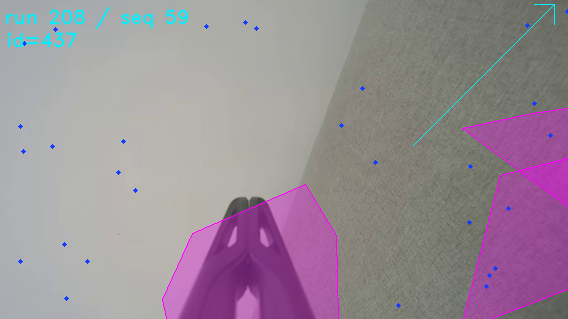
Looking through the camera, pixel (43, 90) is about 45.0 centimeters away.
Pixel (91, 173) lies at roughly 53.7 centimeters from the camera.
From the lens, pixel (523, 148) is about 15.2 centimeters away.
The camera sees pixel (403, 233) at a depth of 21.6 centimeters.
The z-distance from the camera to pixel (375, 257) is 24.0 centimeters.
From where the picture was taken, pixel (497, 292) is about 15.5 centimeters away.
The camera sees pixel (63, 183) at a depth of 53.4 centimeters.
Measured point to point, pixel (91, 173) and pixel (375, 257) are 52.1 centimeters apart.
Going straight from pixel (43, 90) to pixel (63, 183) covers 18.1 centimeters.
